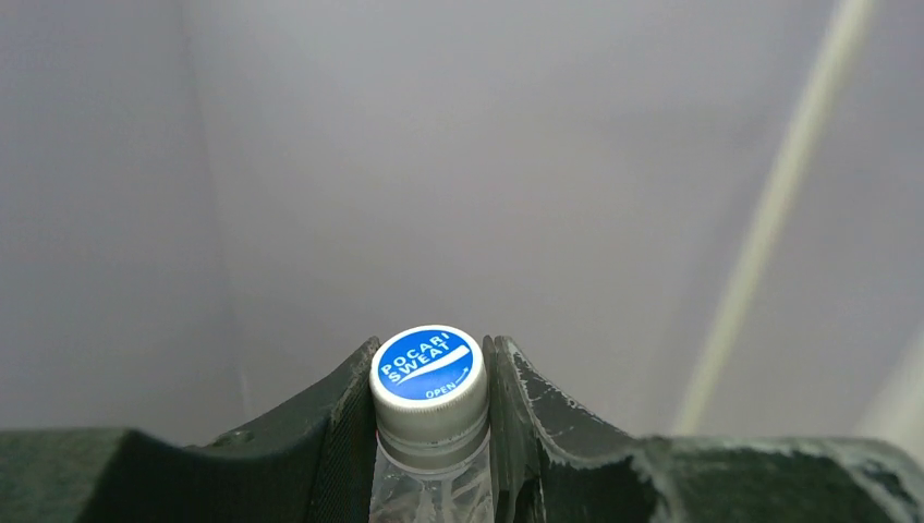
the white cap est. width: 3 centimetres
